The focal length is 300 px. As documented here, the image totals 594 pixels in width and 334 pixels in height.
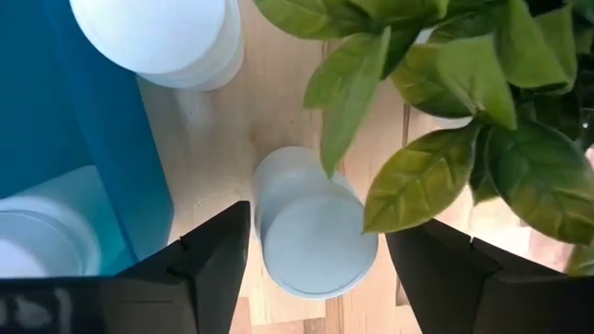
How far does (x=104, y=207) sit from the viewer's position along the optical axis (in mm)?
107

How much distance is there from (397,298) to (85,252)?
0.543ft

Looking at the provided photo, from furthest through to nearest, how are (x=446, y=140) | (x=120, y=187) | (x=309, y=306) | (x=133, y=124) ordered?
(x=309, y=306), (x=133, y=124), (x=120, y=187), (x=446, y=140)

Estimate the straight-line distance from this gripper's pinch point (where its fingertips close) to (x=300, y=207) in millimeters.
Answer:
26

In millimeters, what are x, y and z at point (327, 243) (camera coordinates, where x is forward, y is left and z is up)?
(89, -9, -23)

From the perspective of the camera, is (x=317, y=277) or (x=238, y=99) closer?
(x=317, y=277)

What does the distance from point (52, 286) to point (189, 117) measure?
0.120 meters

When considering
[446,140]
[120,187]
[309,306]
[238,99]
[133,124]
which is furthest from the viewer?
[309,306]

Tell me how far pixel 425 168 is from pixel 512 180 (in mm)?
17

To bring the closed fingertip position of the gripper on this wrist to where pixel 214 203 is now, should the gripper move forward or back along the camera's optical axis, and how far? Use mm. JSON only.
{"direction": "forward", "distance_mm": 47}

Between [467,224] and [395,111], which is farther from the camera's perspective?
[467,224]

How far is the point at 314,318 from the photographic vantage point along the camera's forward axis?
0.179m

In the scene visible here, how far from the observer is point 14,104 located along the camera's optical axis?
0.432 feet

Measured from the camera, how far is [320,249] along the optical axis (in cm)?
9.0

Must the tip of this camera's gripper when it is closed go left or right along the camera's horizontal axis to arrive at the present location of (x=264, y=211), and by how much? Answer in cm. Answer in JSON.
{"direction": "left", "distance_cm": 2.0}

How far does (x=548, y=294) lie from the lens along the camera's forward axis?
0.156 feet

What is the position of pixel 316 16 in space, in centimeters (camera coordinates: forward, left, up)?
(5.8, -0.4, 2.9)

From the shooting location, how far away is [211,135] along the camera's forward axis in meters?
0.149

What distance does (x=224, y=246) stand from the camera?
0.243 ft

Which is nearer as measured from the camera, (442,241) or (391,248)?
(442,241)

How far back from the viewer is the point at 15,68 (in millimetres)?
129

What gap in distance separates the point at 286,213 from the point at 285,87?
0.268 feet

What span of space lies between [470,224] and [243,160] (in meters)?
0.139

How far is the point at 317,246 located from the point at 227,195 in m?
0.079

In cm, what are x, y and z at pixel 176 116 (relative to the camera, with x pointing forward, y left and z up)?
(14.4, 5.6, 2.4)

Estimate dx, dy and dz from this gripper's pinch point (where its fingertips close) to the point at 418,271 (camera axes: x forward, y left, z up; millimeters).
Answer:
(-25, -24, -11)

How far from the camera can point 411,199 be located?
0.058 meters
